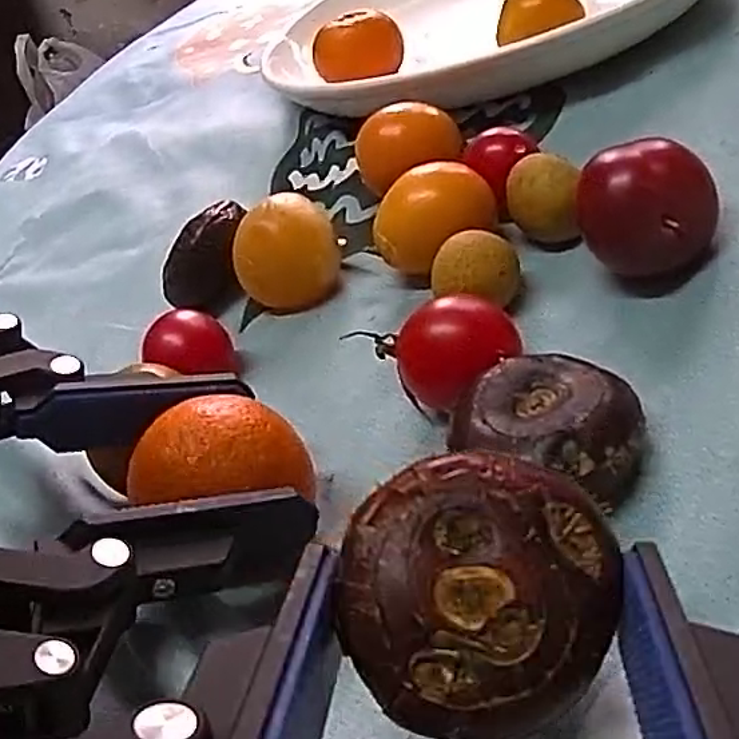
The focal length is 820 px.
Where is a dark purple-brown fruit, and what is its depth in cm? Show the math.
Pixel: (479, 599)
Edges: (339, 578), (617, 618)
Size in the image = √((617 - 339)² + (618 - 578)²) = 281 px
True size ≈ 3.9 cm
Depth = focal length · true size / size in the image = 820 · 3.9 / 281 = 11.4 cm
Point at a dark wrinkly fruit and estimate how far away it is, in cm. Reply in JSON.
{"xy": [197, 267], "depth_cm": 27.9}
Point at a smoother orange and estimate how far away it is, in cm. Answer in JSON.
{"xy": [203, 448], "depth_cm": 17.6}
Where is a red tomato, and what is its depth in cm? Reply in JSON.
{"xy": [189, 340], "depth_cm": 24.2}
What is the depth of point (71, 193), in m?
0.47
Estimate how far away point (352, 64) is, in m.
0.38
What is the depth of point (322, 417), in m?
0.23
